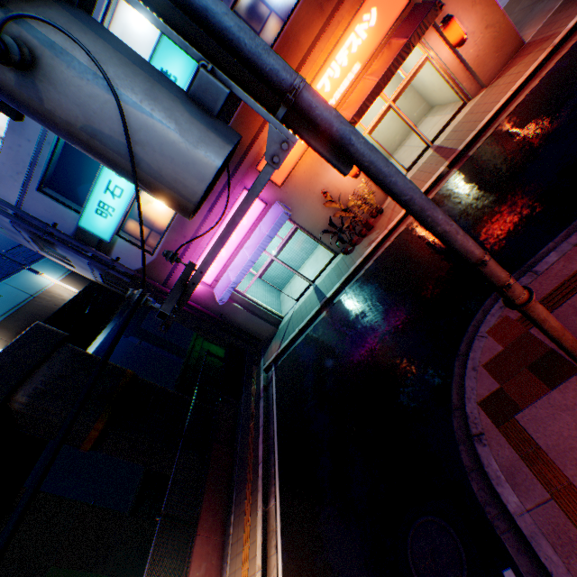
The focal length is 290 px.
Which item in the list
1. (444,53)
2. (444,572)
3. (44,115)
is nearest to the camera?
(44,115)

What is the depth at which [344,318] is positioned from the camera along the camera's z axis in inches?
416

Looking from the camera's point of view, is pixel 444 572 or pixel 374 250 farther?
pixel 374 250

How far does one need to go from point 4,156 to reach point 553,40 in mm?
18544

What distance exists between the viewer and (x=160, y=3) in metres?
1.94

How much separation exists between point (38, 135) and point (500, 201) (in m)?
14.9

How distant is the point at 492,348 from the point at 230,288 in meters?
9.81

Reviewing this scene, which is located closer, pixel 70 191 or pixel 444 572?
pixel 444 572

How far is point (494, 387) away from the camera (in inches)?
200

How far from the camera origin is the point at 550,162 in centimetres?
682

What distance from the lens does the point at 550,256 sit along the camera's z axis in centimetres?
547

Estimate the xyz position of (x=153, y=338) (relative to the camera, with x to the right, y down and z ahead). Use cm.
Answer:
(-2667, 990, 5709)

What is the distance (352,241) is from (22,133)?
12735 mm

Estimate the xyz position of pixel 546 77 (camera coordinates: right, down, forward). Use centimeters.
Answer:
(755, -615, 843)

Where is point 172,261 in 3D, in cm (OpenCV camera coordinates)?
(-125, -29, 312)

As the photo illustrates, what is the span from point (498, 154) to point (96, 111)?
10.3m

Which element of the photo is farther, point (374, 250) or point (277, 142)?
point (374, 250)

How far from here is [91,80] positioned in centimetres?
173

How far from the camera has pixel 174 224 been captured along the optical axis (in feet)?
39.1

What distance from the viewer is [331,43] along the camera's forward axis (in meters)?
9.96

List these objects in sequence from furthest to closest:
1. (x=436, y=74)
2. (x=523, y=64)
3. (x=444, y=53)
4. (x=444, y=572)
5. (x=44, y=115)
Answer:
(x=436, y=74)
(x=444, y=53)
(x=523, y=64)
(x=444, y=572)
(x=44, y=115)

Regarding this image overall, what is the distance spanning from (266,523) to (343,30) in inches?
622

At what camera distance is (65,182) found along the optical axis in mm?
11500
